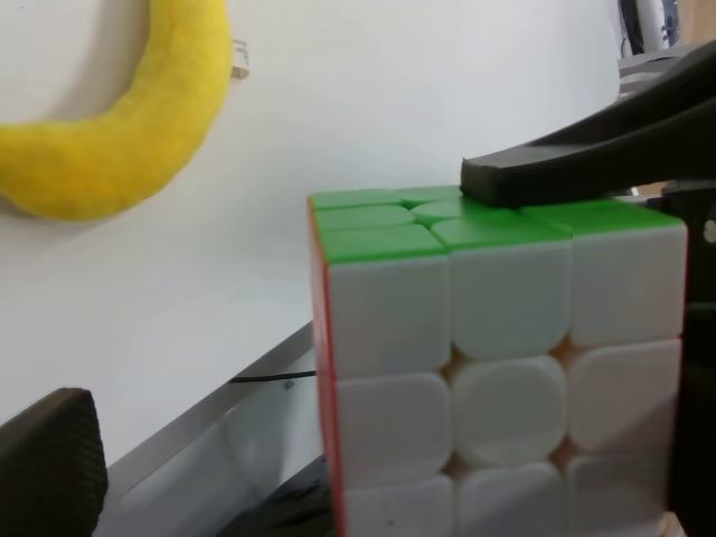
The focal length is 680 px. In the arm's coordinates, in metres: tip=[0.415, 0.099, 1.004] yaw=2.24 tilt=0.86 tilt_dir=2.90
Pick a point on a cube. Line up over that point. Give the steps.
Cube: pixel (505, 369)
Where the gripper would land: (382, 428)
Gap right in the picture ≈ 0.007 m
Gap up in the picture ≈ 0.011 m
Picture right, in the arm's axes = (cos(yaw), sin(yaw)) = (cos(2.24), sin(2.24)) = (-0.620, 0.784)
Picture up, in the arm's axes = (-sin(yaw), cos(yaw)) = (-0.784, -0.620)
Move = gap right × picture right + gap up × picture up = 0.007 × (-0.620, 0.784) + 0.011 × (-0.784, -0.620) = (-0.013, -0.001) m
New position = tip + move = (0.415, 0.099) + (-0.013, -0.001) = (0.402, 0.098) m
Length of the move = √((-0.013)² + (-0.001)²) = 0.013 m
Lined up to begin with (within 0.02 m)? 0.013 < 0.02, so yes
